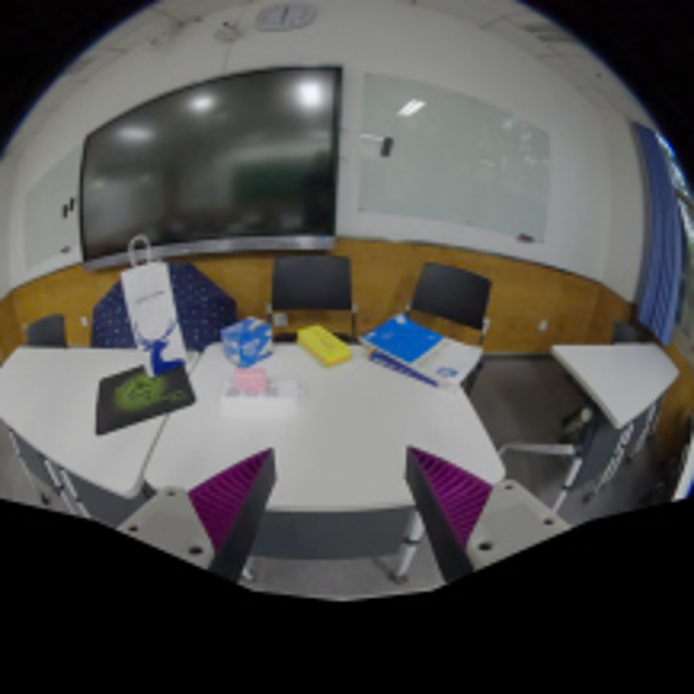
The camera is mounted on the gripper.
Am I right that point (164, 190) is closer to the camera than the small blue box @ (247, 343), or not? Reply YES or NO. NO
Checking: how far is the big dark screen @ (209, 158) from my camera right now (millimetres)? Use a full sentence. The distance between the lens and the big dark screen @ (209, 158) is 1145 millimetres.
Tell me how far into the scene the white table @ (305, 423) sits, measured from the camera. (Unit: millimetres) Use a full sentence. Looking through the camera, the white table @ (305, 423) is about 554 millimetres away.
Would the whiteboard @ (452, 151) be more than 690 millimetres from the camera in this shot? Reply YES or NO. YES
